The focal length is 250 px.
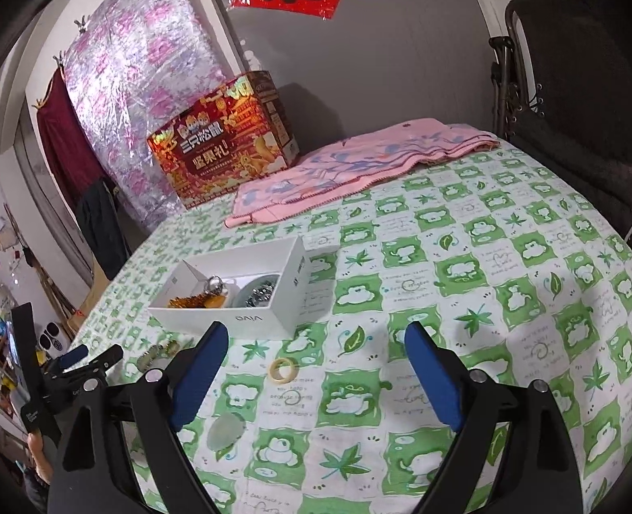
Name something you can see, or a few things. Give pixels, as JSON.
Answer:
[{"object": "cream ring", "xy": [282, 369]}]

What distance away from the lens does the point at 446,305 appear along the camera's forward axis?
177 millimetres

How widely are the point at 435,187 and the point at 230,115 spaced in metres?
0.492

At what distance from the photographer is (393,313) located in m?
0.192

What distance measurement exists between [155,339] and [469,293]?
361 millimetres

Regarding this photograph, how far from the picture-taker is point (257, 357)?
0.203 m

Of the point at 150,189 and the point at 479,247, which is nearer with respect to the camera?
the point at 479,247

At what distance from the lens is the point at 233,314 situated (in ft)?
0.656

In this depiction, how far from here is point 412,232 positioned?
0.857 feet

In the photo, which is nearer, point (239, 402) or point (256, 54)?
point (239, 402)

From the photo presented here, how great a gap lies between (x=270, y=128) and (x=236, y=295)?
1.417 ft

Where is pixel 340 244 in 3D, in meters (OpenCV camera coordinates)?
(0.029, -0.015, 0.290)

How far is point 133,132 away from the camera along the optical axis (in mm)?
667

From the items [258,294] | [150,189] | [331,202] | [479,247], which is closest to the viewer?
[479,247]

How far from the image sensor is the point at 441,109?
0.591 m

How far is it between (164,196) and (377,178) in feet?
2.807

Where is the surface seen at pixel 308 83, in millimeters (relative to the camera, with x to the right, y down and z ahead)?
(-21, -522, 616)

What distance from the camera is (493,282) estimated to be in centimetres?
17.2
